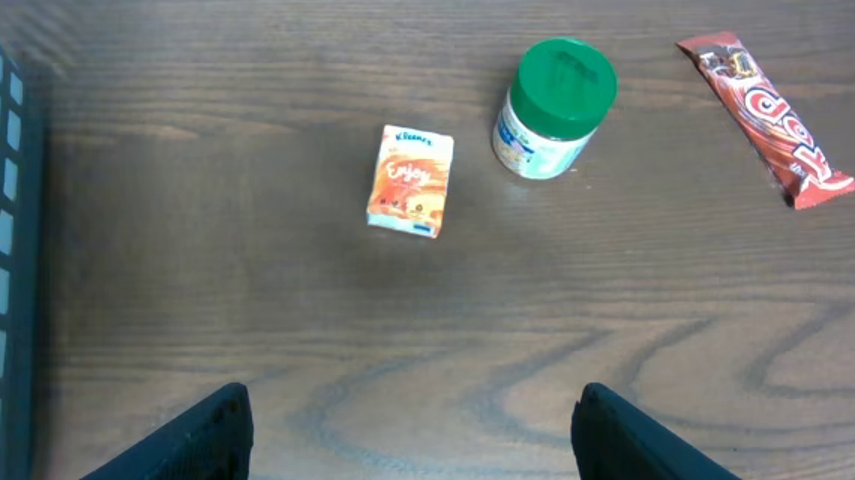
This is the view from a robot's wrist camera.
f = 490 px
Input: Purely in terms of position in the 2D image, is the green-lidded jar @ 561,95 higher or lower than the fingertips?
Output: higher
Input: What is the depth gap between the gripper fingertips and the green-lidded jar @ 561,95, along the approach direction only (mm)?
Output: 248
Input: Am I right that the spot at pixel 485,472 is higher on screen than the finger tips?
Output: no
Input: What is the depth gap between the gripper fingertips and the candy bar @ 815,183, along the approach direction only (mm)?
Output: 282
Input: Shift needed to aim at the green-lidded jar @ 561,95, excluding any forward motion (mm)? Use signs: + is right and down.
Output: 97, -18
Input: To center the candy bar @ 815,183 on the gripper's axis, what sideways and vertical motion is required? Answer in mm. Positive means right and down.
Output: 312, 54
